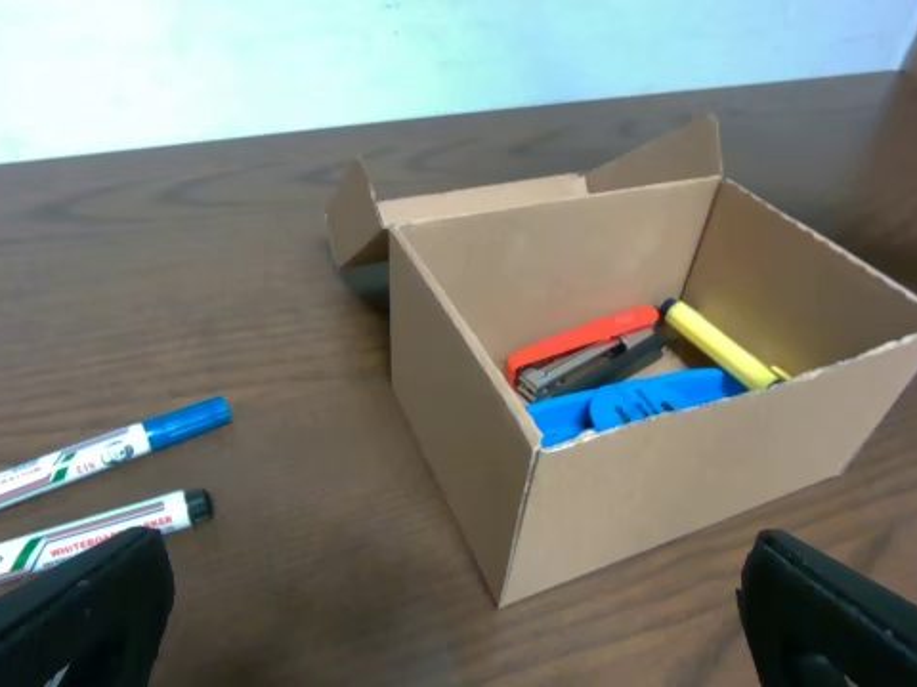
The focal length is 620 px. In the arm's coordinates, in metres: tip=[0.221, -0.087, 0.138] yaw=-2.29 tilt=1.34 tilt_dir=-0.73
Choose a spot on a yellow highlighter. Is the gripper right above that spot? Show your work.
Yellow highlighter: pixel (738, 361)
Going straight down, the gripper lands: below the picture
Offset right in the picture: about 0.156 m
Offset up in the picture: about 0.190 m
Picture right, in the arm's axes = (cos(yaw), sin(yaw)) = (cos(-2.29), sin(-2.29)) = (-0.659, -0.752)
Picture up, in the arm's axes = (-sin(yaw), cos(yaw)) = (0.752, -0.659)
Move = offset right * picture right + offset up * picture up = 0.156 * (-0.659, -0.752) + 0.190 * (0.752, -0.659) = (0.040, -0.243) m
New position = tip + move = (0.221, -0.087) + (0.040, -0.243) = (0.261, -0.330) m
Length of the move = sqrt(0.040^2 + (-0.243)^2) = 0.246 m
Lined up (within 0.02 m)? 0.246 >= 0.02, so no
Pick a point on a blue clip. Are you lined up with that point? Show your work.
Blue clip: pixel (619, 403)
Going straight down, the gripper lands: below the picture
Offset right in the picture: about 0.087 m
Offset up in the picture: about 0.157 m
Picture right, in the arm's axes = (cos(yaw), sin(yaw)) = (cos(-2.29), sin(-2.29)) = (-0.659, -0.752)
Picture up, in the arm's axes = (-sin(yaw), cos(yaw)) = (0.752, -0.659)
Move = offset right * picture right + offset up * picture up = 0.087 * (-0.659, -0.752) + 0.157 * (0.752, -0.659) = (0.061, -0.169) m
New position = tip + move = (0.221, -0.087) + (0.061, -0.169) = (0.282, -0.256) m
Length of the move = sqrt(0.061^2 + (-0.169)^2) = 0.180 m
Lined up (within 0.02 m)? 0.180 >= 0.02, so no
